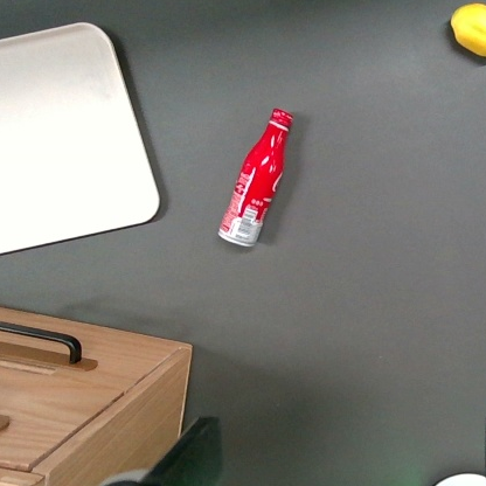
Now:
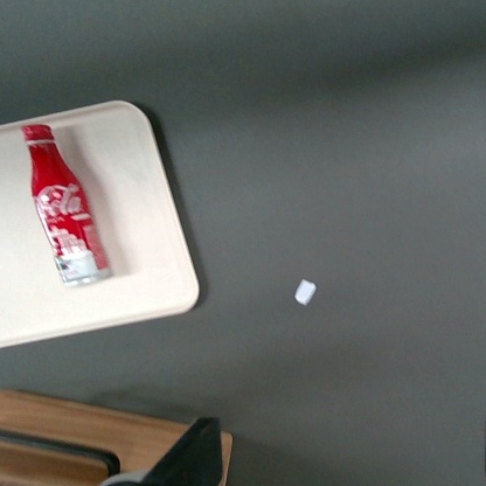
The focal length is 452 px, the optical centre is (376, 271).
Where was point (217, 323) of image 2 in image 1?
[177, 233]
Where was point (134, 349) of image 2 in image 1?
[100, 261]
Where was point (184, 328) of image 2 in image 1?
[145, 240]
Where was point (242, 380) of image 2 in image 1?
[200, 289]
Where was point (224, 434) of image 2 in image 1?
[185, 342]
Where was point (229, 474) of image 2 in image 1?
[189, 381]
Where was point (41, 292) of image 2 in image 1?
[11, 206]
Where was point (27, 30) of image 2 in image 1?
out of view
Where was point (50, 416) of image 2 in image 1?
[19, 321]
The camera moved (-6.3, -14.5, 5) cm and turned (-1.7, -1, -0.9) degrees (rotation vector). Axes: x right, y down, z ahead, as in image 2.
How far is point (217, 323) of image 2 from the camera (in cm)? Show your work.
In image 1: (177, 233)
Lens distortion: small
Corrected for the turn = (177, 233) rotated by (1.7, 1, 0.9) degrees = (186, 217)
Parallax in y = 217 - 323 = -106 px
Pixels from centre = 217 - 271 = -54 px
Depth = (focal length × move down - pixels from centre × move ahead) / parallax = (452 × (-14.5) - (-54) × 5) / (-106) = (-6554 - (-270)) / (-106) = -6284 / (-106) = 59.3 cm
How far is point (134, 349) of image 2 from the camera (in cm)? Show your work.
In image 1: (100, 261)
Lens distortion: small
Corrected for the turn = (100, 261) rotated by (1.7, 1, 0.9) degrees = (111, 244)
Parallax in y = 244 - 349 = -105 px
Pixels from centre = 244 - 271 = -27 px
Depth = (focal length × move down - pixels from centre × move ahead) / parallax = (452 × (-14.5) - (-27) × 5) / (-105) = (-6554 - (-135)) / (-105) = -6419 / (-105) = 61.1 cm
